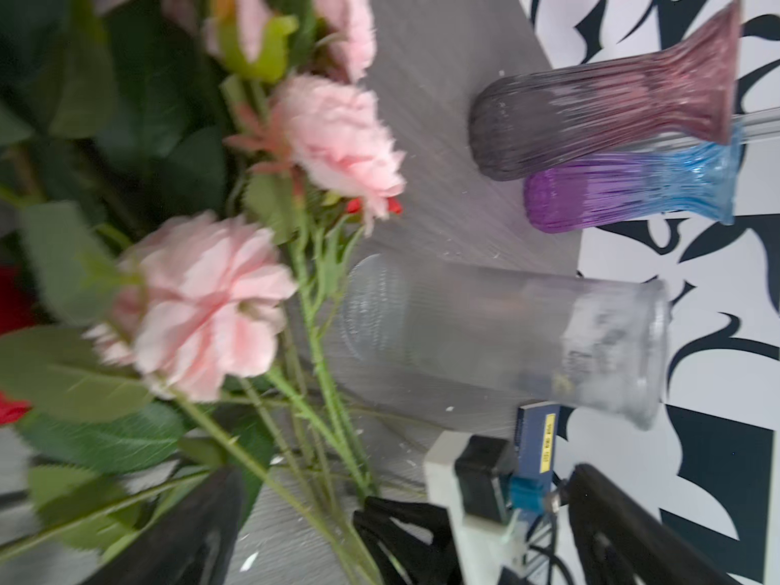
The distance separating the purple vase at (x=549, y=117) from the fingertips is 14 inches.
The sideways correction needed to align the end effector with the stem at (x=13, y=551) is 6 inches left.
Moving straight along its axis, the tool tip reaches the level of the stem at (x=13, y=551) after 1 inch.
In the wrist camera frame, the gripper points at the stem at (x=13, y=551) by going down.
